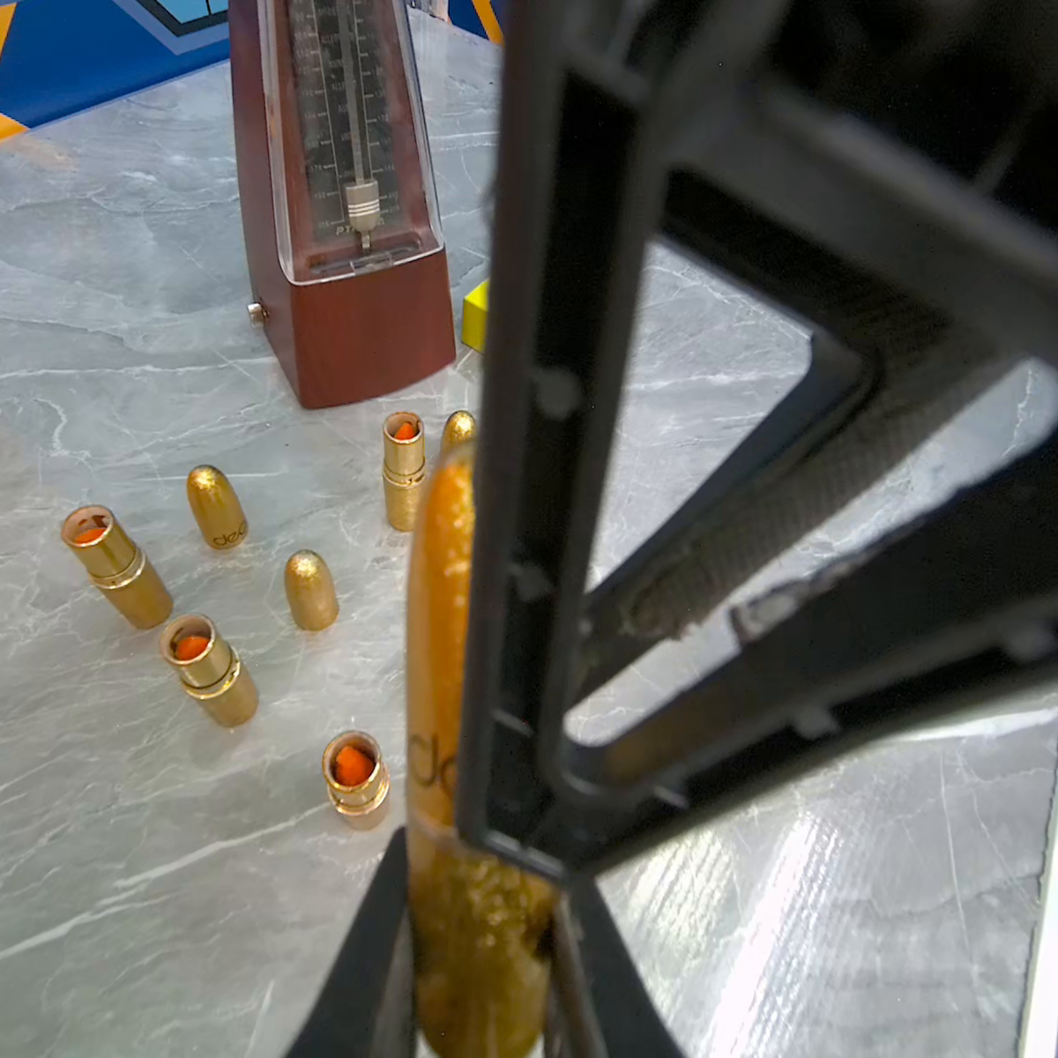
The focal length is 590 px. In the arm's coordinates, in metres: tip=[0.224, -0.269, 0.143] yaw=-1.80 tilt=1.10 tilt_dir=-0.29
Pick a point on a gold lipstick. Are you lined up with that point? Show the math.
Gold lipstick: at (123, 575)
Going straight down, the gripper lands at: (445, 920)
Offset right in the picture ≈ -0.122 m
Offset up in the picture ≈ 0.097 m
Picture right, in the arm's axes = (cos(yaw), sin(yaw)) = (cos(-1.80), sin(-1.80)) = (-0.227, -0.974)
Picture up, in the arm's axes = (-sin(yaw), cos(yaw)) = (0.974, -0.227)
Move = offset right × picture right + offset up × picture up = -0.122 × (-0.227, -0.974) + 0.097 × (0.974, -0.227) = (0.122, 0.097) m
Goal = tip + move = (0.224, -0.269) + (0.122, 0.097) = (0.346, -0.172) m
Distance to move = √(0.122² + 0.097²) = 0.156 m
Lined up (within 0.02 m)? 0.156 ≥ 0.02, so no
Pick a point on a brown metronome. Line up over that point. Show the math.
Brown metronome: at (335, 160)
Going straight down, the gripper lands at: (445, 920)
Offset right in the picture ≈ -0.060 m
Offset up in the picture ≈ 0.247 m
Picture right, in the arm's axes = (cos(yaw), sin(yaw)) = (cos(-1.80), sin(-1.80)) = (-0.227, -0.974)
Picture up, in the arm's axes = (-sin(yaw), cos(yaw)) = (0.974, -0.227)
Move = offset right × picture right + offset up × picture up = -0.060 × (-0.227, -0.974) + 0.247 × (0.974, -0.227) = (0.254, 0.002) m
Goal = tip + move = (0.224, -0.269) + (0.254, 0.002) = (0.478, -0.267) m
Distance to move = √(0.254² + 0.002²) = 0.254 m
Lined up before the move (within 0.02 m)? 0.254 ≥ 0.02, so no
